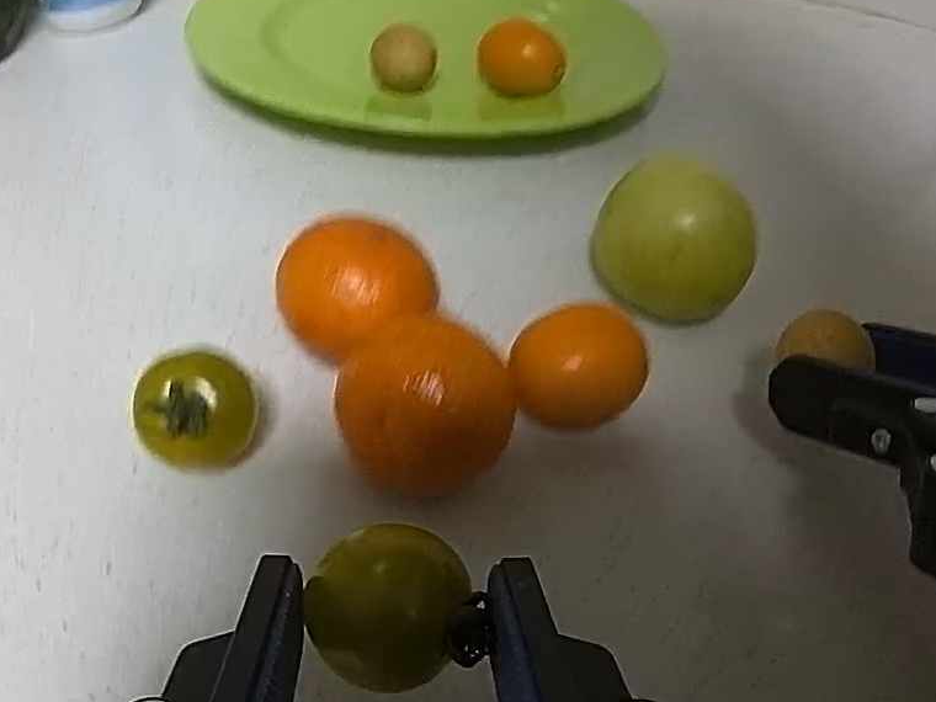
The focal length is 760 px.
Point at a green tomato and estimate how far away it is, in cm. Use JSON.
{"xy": [389, 623], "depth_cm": 11.4}
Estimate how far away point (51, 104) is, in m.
0.301
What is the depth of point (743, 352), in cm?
21.8
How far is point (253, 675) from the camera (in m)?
0.084
